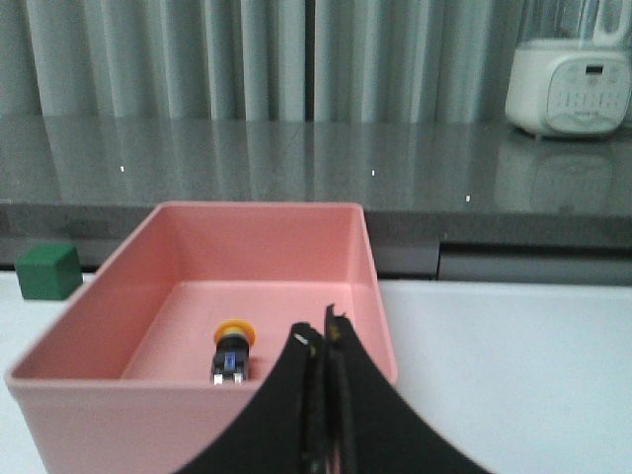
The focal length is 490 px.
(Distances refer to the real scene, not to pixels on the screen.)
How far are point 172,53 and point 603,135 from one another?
0.927 meters

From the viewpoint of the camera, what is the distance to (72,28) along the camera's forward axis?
1167mm

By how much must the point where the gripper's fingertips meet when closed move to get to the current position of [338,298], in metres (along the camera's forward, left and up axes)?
(0.452, -0.026, -0.054)

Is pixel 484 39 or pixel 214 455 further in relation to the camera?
pixel 484 39

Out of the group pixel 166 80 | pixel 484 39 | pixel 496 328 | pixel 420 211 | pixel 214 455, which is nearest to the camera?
pixel 214 455

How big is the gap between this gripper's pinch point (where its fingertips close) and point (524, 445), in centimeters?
32.5

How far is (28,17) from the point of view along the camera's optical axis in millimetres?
1174

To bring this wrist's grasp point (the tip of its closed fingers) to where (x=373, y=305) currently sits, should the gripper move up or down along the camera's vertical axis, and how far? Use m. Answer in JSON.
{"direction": "down", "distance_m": 0.032}

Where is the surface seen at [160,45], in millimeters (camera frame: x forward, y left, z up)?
(1150, 358, 422)

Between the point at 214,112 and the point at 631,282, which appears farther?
the point at 214,112

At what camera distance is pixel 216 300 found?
56.2 cm

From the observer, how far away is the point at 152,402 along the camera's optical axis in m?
0.292

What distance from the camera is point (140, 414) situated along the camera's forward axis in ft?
0.972

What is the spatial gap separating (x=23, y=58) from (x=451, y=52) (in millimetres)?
1041

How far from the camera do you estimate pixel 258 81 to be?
1.168 metres

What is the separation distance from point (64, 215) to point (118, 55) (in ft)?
2.229

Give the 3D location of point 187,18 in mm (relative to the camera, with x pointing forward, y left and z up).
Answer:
(1133, 291, 479)

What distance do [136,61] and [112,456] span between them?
1.063 meters

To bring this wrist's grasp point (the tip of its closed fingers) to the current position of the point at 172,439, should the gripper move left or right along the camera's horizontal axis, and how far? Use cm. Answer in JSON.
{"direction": "left", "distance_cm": 9.1}

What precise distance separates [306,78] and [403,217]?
2.280ft

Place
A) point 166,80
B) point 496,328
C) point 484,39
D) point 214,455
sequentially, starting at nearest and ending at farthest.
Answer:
point 214,455, point 496,328, point 484,39, point 166,80

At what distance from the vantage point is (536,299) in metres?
0.570

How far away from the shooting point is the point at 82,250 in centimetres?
63.0

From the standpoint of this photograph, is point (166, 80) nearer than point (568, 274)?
No

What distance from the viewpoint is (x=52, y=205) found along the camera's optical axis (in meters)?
0.607

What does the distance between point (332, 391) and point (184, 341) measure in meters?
0.431

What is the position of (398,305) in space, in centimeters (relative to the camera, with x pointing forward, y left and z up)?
(55.8, -9.8, -9.2)
